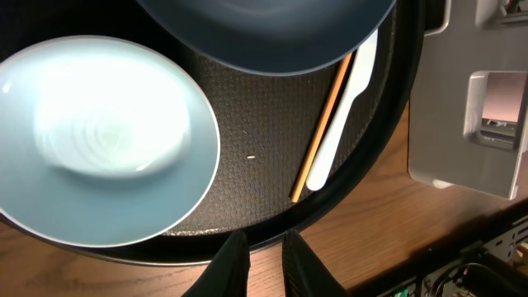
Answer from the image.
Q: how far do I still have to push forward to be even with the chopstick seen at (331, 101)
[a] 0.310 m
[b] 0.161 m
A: b
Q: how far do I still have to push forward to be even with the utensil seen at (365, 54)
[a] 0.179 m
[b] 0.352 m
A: a
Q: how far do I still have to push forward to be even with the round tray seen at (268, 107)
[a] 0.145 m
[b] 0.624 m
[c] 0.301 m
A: a
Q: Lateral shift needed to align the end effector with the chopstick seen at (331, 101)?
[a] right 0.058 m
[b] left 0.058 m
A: a
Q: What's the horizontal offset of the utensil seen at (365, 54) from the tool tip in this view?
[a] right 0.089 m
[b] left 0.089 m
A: a
